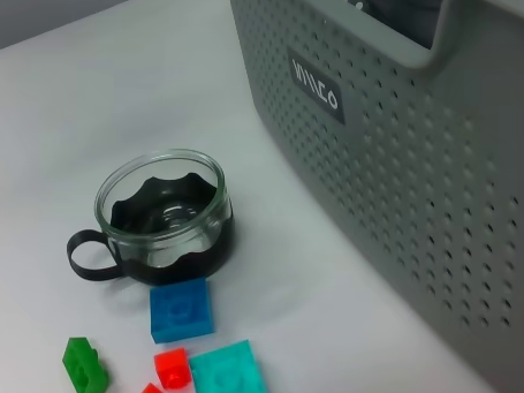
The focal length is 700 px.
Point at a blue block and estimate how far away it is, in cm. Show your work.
Pixel: (179, 305)
Endpoints: (151, 317), (210, 305)
Apparent size = sqrt((210 - 151)^2 + (317 - 305)^2) = 60 px
Physical size ≈ 3.2 cm
Depth = focal length * physical size / apparent size = 700 * 3.2 / 60 = 37.3 cm
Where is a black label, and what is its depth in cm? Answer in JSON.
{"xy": [309, 80], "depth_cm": 34.1}
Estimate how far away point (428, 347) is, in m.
0.33
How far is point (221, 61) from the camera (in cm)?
57.3
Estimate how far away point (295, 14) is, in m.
0.32
